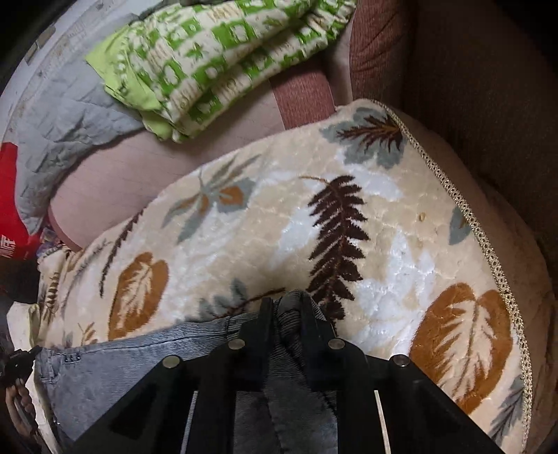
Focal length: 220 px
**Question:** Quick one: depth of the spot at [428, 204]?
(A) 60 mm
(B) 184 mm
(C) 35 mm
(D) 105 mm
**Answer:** B

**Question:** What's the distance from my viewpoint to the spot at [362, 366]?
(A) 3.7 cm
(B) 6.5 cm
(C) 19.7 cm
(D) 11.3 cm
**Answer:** B

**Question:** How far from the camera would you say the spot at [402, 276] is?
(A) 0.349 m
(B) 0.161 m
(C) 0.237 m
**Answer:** B

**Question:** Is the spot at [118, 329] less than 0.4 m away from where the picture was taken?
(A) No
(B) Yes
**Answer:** B

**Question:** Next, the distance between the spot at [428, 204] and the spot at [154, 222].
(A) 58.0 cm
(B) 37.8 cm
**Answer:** B

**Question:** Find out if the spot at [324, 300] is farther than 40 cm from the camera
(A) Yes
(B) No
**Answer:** B

